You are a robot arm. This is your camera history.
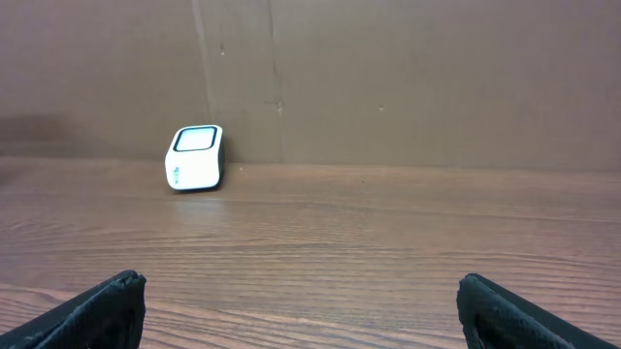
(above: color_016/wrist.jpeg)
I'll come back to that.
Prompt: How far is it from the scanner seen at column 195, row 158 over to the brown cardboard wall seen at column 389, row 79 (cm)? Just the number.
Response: 36.5

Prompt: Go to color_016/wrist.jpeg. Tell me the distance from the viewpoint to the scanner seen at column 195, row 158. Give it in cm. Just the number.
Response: 53.4

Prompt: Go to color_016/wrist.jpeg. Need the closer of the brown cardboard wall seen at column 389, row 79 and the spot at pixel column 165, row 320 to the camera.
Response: spot at pixel column 165, row 320

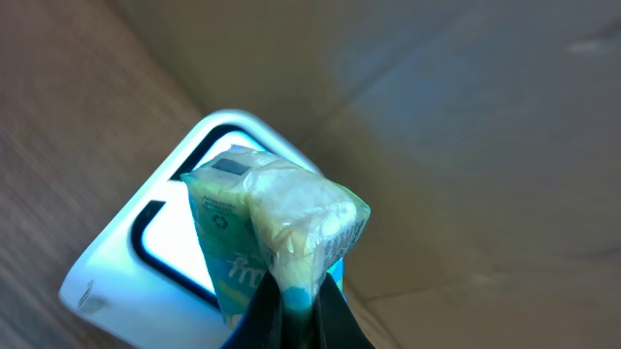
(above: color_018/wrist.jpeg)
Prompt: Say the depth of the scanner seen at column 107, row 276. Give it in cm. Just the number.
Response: 13.7

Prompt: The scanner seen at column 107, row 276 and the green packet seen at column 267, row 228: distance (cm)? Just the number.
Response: 9.9

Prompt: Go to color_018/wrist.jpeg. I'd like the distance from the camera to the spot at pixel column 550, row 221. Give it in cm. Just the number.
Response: 16.4

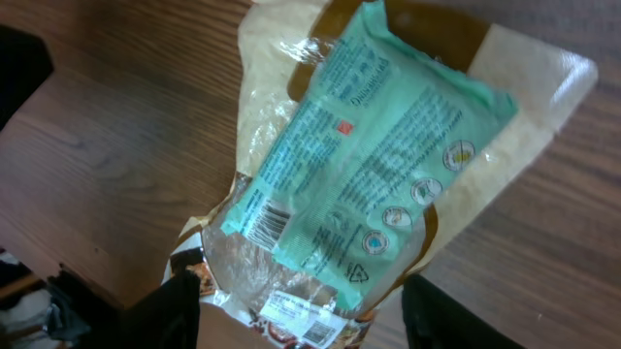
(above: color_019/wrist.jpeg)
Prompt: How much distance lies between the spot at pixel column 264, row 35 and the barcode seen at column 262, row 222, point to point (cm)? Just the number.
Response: 8.9

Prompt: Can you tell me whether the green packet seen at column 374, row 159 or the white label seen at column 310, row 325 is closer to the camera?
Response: green packet

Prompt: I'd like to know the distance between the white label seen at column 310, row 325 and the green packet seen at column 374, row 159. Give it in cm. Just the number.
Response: 11.9

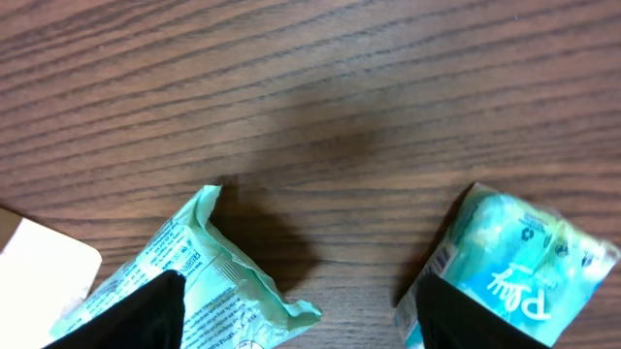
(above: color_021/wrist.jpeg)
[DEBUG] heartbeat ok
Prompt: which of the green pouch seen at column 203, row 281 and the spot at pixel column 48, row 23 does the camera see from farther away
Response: spot at pixel column 48, row 23

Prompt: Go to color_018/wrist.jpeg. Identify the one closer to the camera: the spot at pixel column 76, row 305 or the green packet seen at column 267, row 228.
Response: green packet seen at column 267, row 228

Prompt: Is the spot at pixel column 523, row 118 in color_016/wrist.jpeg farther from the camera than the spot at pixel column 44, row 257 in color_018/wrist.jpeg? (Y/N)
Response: Y

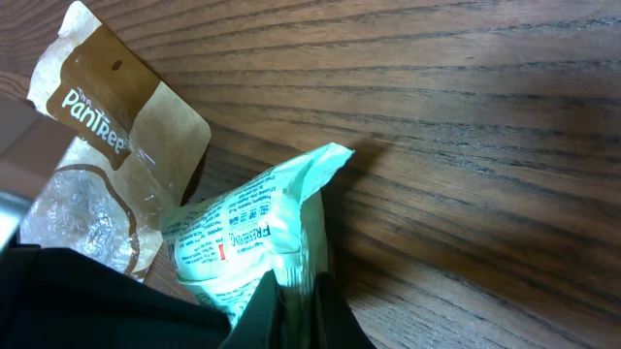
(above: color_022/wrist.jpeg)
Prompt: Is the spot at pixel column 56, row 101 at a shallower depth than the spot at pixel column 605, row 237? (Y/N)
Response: N

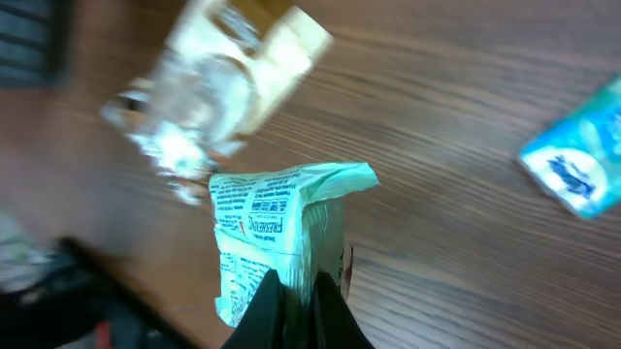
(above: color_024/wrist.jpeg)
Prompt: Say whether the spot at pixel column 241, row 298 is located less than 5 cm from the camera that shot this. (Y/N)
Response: N

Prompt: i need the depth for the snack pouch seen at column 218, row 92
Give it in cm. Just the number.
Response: 30.8

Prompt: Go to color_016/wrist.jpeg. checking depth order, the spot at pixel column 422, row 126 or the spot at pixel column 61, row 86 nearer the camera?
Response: spot at pixel column 422, row 126

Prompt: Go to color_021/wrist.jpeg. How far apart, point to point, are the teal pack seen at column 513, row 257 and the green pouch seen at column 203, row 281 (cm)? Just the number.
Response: 12.0

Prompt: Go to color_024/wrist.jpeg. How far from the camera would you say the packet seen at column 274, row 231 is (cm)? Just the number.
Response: 8.8

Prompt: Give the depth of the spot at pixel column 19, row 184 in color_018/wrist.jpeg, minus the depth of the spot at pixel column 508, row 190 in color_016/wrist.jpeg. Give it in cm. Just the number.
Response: -33.4

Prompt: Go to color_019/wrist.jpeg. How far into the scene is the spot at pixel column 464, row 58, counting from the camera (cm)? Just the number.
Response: 13.6

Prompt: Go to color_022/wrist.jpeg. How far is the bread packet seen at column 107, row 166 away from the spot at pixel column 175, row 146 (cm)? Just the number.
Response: 5.9

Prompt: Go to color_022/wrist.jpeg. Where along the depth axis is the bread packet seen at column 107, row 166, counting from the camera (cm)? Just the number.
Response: 18.9

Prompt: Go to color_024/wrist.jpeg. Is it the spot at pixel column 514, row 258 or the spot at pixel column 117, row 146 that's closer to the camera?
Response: spot at pixel column 514, row 258

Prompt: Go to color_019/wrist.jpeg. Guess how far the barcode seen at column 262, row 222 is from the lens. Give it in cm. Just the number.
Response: 14.4

